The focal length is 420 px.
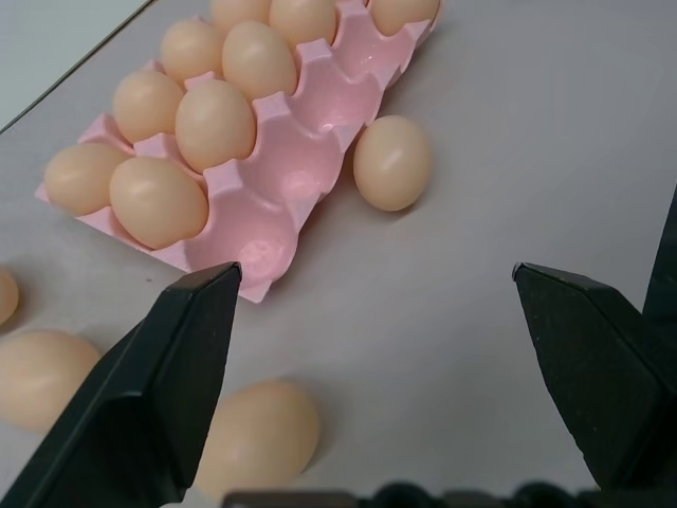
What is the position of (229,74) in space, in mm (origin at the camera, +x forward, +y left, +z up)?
(210, 55, 93)

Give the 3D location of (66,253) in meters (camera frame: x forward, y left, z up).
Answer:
(0.206, 0.136, 0.001)

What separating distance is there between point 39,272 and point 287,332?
0.129m

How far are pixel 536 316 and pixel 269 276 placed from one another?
0.372 feet

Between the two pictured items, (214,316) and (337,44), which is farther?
(337,44)

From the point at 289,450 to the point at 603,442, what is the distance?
10.2cm

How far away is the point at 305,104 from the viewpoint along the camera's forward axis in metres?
0.210

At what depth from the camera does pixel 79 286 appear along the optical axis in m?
0.197

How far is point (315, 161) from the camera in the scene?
0.206 metres

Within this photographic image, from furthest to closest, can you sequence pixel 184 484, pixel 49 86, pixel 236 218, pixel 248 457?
pixel 49 86
pixel 236 218
pixel 248 457
pixel 184 484

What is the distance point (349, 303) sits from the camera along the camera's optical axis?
18.2 centimetres

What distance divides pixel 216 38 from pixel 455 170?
0.142 meters

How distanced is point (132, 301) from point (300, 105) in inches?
4.91

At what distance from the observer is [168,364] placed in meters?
0.062

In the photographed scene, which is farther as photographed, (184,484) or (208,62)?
(208,62)

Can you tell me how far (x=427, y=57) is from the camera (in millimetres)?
250

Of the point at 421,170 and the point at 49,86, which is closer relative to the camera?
the point at 421,170

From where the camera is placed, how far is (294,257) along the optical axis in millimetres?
196

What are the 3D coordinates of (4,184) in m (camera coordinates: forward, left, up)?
(0.230, 0.186, 0.040)

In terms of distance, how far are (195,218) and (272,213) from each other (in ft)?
0.114

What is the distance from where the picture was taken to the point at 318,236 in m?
0.200

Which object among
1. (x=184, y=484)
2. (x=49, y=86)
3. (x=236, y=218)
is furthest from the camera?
(x=49, y=86)

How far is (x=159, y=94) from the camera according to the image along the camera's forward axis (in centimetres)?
20.3
